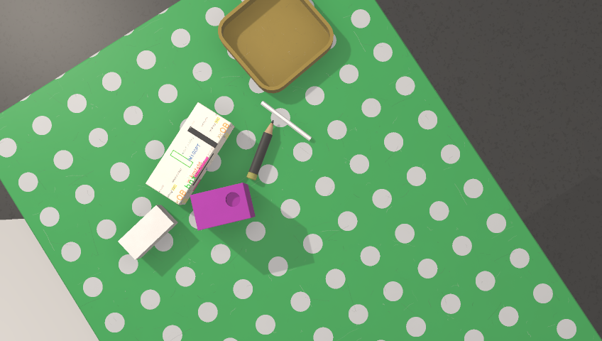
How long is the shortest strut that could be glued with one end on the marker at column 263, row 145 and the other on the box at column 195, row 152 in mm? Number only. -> 40
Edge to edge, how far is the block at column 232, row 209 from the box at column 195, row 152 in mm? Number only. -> 10
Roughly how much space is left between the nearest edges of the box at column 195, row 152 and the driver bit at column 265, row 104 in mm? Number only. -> 47
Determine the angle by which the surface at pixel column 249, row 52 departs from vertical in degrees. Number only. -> 90
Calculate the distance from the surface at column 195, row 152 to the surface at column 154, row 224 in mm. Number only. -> 109
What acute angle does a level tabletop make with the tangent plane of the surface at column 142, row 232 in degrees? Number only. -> 0
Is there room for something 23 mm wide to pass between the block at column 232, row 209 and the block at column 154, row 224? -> yes
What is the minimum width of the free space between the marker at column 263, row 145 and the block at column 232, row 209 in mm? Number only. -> 8
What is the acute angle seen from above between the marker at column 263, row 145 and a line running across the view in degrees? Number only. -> 70
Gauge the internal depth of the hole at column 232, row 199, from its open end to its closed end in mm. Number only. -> 6
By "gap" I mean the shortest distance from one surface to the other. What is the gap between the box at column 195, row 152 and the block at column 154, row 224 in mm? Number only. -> 17
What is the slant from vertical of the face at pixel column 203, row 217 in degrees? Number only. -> 90
